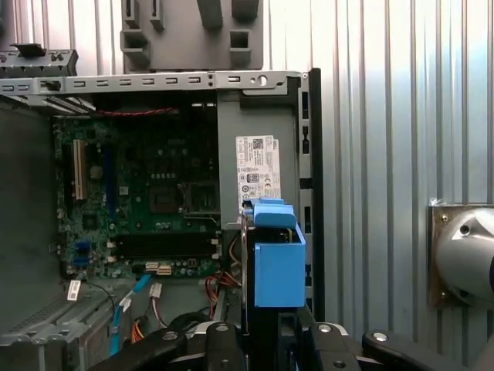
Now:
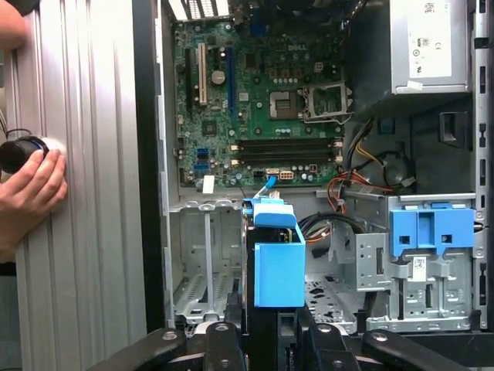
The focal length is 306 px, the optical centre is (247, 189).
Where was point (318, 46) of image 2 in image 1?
[195, 142]
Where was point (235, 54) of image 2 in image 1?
[114, 148]
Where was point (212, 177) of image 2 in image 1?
[78, 282]
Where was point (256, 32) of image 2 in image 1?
[135, 126]
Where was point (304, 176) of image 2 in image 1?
[183, 271]
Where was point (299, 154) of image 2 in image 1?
[178, 249]
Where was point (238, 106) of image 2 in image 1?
[118, 200]
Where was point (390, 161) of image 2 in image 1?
hidden
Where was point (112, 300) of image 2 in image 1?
out of view
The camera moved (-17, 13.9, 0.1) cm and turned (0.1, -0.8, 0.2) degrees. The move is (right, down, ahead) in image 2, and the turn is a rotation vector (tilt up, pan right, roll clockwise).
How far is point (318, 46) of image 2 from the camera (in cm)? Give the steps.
Match in image 1: (195, 142)
Lens distortion: small
With the camera's turn undone = (195, 142) rotated by (-0.1, 0.8, -0.2) degrees = (199, 143)
Disparity in x = 199 - 318 = -119 px
Pixels from centre = 199 - 247 = -48 px
Depth = (focal length * move right - pixels from centre * move ahead) / disparity = (306 * (-17) - (-48) * 0.1) / (-119) = (-5202 - (-4.8)) / (-119) = -5197.2 / (-119) = 43.7 cm
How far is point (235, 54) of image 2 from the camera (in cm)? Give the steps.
Match in image 1: (114, 148)
Lens distortion: small
With the camera's turn undone = (114, 148) rotated by (-0.1, 0.8, -0.2) degrees = (119, 149)
Disparity in x = 119 - 235 = -116 px
Pixels from centre = 119 - 247 = -128 px
Depth = (focal length * move right - pixels from centre * move ahead) / disparity = (306 * (-17) - (-128) * 0.1) / (-116) = (-5202 - (-12.8)) / (-116) = -5189.2 / (-116) = 44.7 cm
